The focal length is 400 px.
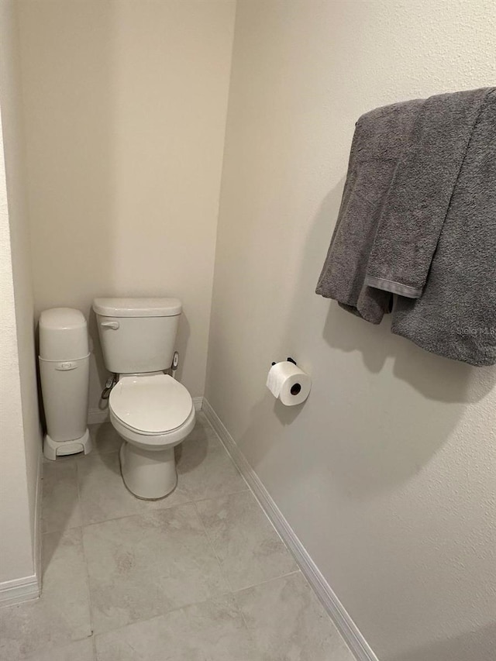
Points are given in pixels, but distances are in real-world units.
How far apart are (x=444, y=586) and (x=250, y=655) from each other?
677mm

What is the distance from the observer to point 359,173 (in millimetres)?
1013

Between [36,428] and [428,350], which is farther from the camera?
[36,428]

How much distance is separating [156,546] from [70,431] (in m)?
0.73

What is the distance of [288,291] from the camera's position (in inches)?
61.2

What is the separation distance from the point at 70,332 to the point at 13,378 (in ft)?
2.34

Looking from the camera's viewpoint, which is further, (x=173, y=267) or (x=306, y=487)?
(x=173, y=267)

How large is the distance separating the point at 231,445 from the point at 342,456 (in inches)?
36.7

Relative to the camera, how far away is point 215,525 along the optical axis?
67.5 inches

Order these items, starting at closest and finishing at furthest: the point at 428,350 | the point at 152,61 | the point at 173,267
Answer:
the point at 428,350, the point at 152,61, the point at 173,267

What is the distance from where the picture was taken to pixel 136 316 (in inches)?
75.3

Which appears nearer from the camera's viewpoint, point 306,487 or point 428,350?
point 428,350

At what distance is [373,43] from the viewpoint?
1.10 metres

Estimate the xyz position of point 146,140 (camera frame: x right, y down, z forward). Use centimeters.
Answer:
(-47, -89, 188)

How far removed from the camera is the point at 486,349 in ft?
2.54

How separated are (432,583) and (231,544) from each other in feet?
2.79

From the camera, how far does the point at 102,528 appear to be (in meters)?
1.63

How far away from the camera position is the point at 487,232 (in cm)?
77

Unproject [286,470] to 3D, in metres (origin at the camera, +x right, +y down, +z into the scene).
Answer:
(0.16, 0.57, 1.64)

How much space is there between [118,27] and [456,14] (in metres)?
1.41

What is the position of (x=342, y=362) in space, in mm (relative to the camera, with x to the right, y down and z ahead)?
(306, 102, 1292)

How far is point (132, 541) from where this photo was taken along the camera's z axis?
1.59 meters

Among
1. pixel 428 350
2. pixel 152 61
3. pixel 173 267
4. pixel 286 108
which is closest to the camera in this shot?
pixel 428 350
